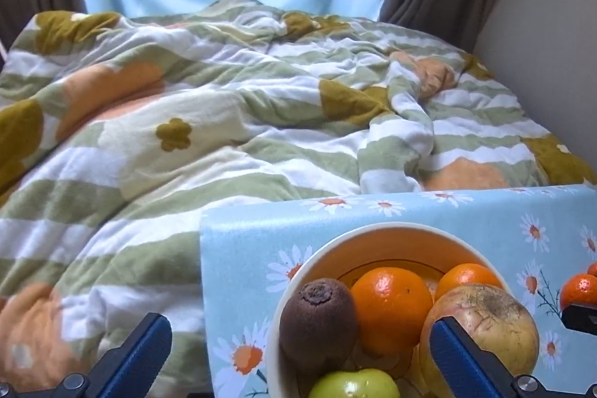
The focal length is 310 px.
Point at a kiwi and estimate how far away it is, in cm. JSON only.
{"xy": [319, 327], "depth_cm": 15.4}
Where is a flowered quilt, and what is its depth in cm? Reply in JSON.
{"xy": [53, 226], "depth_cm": 38.7}
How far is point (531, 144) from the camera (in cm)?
63.5
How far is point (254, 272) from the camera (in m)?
0.23
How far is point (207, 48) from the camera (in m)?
0.63
